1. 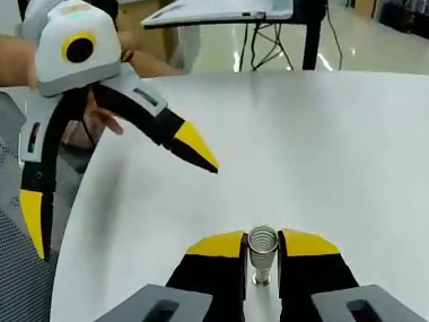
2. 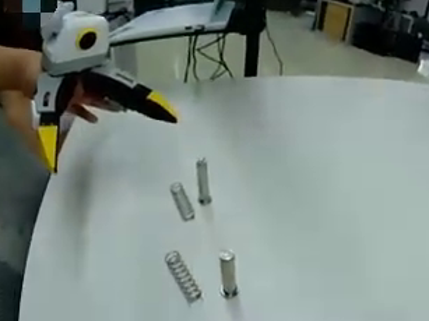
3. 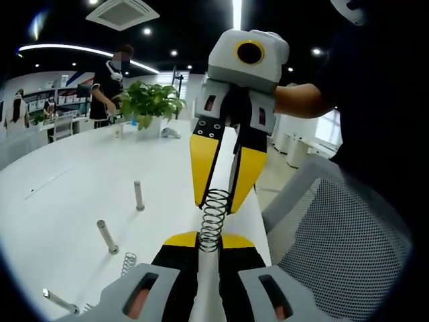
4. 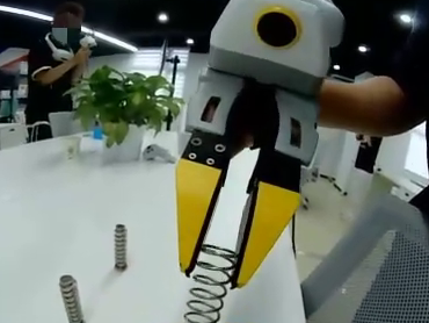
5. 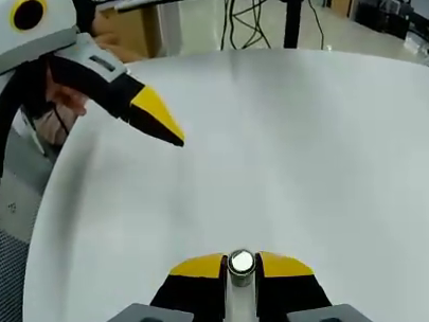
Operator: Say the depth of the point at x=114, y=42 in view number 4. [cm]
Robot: 450.6 cm
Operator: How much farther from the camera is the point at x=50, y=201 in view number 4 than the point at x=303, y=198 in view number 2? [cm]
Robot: 5.7 cm
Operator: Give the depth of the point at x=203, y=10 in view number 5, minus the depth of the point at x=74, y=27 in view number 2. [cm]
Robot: 311.9 cm
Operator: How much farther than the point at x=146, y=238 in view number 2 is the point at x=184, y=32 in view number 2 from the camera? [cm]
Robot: 22.3 cm
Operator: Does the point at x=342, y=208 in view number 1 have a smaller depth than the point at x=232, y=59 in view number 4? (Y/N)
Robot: N
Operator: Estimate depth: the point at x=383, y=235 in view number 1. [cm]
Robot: 20.7 cm
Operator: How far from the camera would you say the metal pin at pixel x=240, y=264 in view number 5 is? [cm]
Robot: 11.4 cm
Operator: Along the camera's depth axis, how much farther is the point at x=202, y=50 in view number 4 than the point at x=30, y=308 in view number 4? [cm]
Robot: 473.9 cm
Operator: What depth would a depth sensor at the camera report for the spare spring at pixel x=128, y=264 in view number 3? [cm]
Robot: 12.7 cm
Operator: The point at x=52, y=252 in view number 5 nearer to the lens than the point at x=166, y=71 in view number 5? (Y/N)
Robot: Y
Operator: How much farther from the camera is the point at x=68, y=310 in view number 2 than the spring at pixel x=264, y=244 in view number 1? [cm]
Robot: 12.0 cm
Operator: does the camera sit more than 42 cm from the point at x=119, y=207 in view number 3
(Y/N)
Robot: N
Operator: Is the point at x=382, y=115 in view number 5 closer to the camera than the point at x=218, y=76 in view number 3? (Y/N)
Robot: N
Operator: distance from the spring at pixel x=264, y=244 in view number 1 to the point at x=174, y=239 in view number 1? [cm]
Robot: 14.8 cm
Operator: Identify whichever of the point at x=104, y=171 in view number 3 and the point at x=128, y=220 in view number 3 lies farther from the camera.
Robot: The point at x=104, y=171 in view number 3
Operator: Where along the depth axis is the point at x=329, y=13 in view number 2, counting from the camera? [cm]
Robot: 447.5 cm
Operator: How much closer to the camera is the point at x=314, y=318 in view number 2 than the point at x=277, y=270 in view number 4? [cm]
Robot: 8.9 cm
